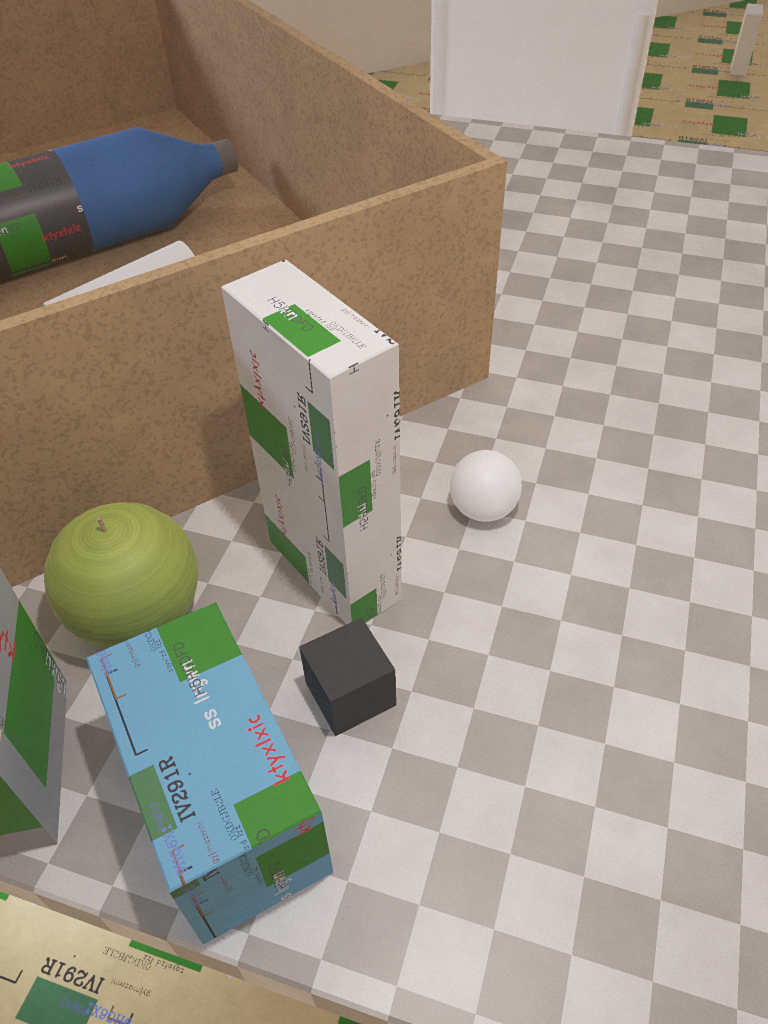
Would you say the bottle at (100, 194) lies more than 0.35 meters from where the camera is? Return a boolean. True
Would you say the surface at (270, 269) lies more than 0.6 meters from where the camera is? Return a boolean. False
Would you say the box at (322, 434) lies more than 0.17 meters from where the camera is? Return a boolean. True
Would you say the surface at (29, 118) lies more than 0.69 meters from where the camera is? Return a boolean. True
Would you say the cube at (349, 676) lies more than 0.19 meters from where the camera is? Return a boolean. True
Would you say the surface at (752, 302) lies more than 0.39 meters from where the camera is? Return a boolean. True
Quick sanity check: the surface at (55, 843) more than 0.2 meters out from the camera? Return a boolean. True
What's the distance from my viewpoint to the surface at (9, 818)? Estimated at 0.385 meters.
